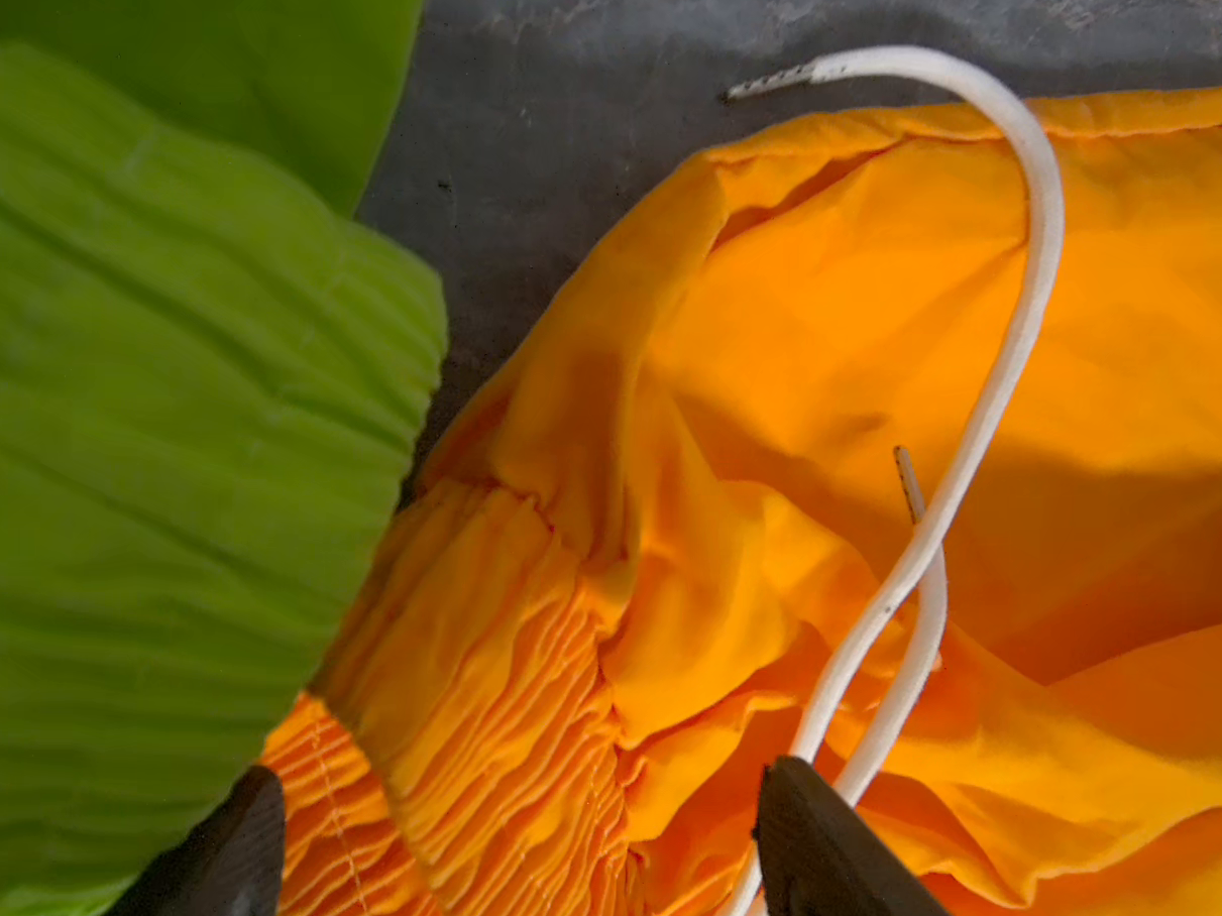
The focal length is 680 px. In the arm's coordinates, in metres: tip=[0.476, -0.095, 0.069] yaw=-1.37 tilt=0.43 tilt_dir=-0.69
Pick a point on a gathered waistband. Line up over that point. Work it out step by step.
Gathered waistband: pixel (502, 760)
Going straight down, the gripper lands at: (491, 766)
Gap right in the picture ≈ 0.003 m
Gap up in the picture ≈ -0.001 m
Picture right, in the arm's axes = (cos(yaw), sin(yaw)) = (cos(-1.37), sin(-1.37)) = (0.199, -0.980)
Picture up, in the arm's axes = (-sin(yaw), cos(yaw)) = (0.980, 0.199)
Move = gap right × picture right + gap up × picture up = 0.003 × (0.199, -0.980) + (-0.001) × (0.980, 0.199) = (0.000, -0.003) m
Goal = tip + move = (0.476, -0.095) + (0.000, -0.003) = (0.476, -0.098) m
Length of the move = √(0.000² + (-0.003)²) = 0.003 m
Lined up already (within 0.02 m)? 0.003 < 0.02, so yes
